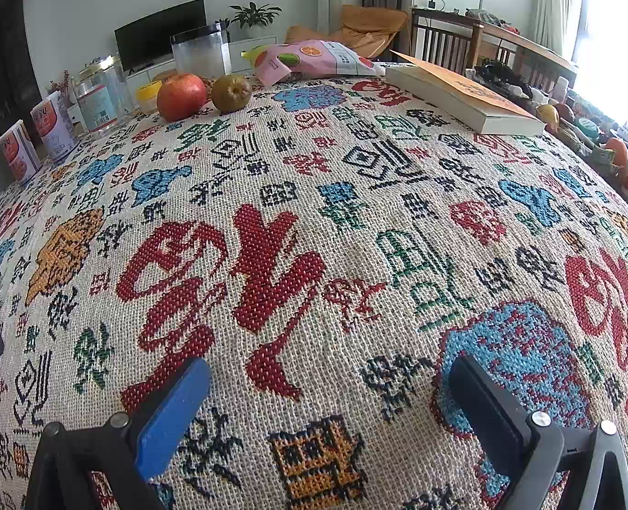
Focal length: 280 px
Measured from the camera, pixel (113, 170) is 0.244 meters away.
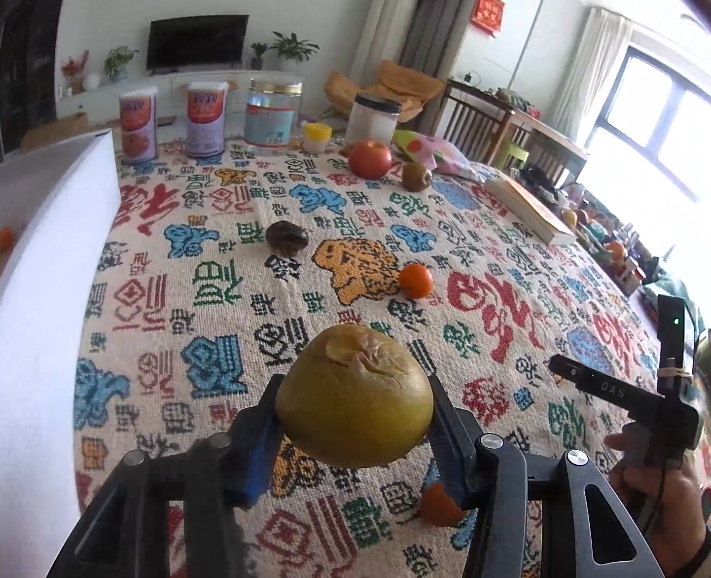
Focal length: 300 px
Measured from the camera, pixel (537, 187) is 0.829 meters away.
